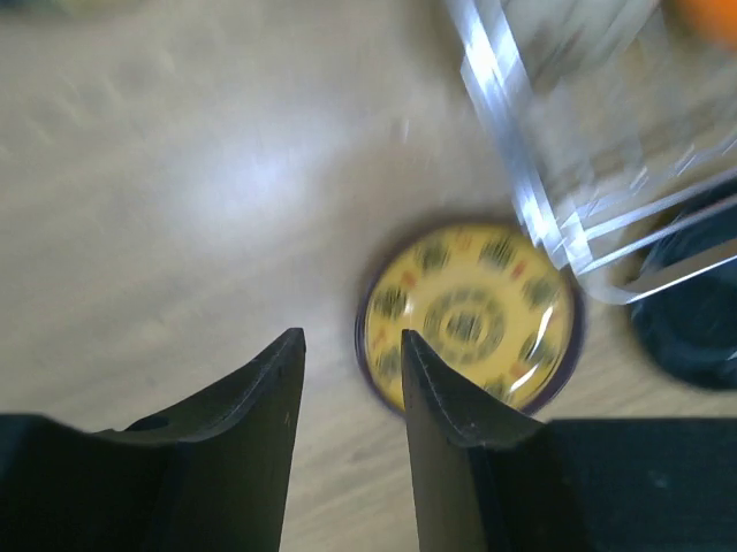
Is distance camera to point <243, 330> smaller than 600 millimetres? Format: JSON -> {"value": true}
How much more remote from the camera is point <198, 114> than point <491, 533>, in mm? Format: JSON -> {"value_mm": 219}
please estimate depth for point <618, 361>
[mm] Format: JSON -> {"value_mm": 324}
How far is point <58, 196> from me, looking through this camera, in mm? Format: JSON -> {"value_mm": 273}
